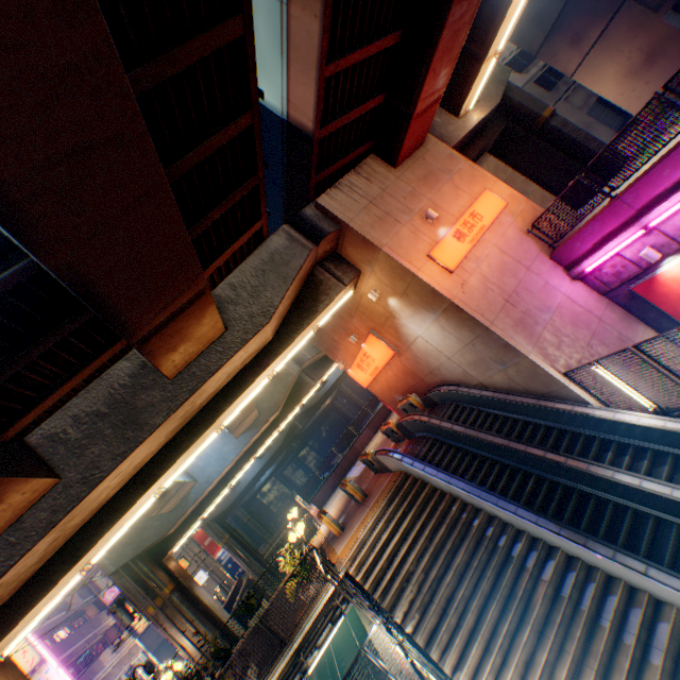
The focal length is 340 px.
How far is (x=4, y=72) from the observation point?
3.13 metres

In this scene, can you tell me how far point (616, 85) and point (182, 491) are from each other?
38565 millimetres

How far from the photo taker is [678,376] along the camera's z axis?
8.49 m

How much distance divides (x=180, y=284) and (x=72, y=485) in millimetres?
5712

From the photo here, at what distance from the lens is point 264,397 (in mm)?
23547

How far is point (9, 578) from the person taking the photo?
7.68m

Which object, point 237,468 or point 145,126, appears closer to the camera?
point 145,126

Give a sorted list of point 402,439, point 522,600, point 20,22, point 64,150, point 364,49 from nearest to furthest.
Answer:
1. point 20,22
2. point 64,150
3. point 522,600
4. point 364,49
5. point 402,439

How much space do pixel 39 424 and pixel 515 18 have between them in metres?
21.5

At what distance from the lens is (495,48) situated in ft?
45.3

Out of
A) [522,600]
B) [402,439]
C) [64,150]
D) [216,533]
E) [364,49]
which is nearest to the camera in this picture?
[64,150]

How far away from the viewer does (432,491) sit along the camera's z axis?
12.3 m

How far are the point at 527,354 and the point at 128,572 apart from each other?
23.6 meters

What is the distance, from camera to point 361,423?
170 feet

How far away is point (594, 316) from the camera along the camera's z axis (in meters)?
12.1

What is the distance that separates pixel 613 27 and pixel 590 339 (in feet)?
78.1

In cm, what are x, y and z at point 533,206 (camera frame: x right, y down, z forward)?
(789, -543, 1384)

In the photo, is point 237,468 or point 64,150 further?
point 237,468

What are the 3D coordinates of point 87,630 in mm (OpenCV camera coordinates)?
(-23564, 27136, 31750)

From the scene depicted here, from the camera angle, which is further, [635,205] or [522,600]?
[635,205]

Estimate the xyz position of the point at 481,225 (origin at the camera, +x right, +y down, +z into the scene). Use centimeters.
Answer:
(537, -433, 1288)

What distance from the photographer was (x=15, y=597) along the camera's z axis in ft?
27.5

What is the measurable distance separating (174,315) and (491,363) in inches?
416
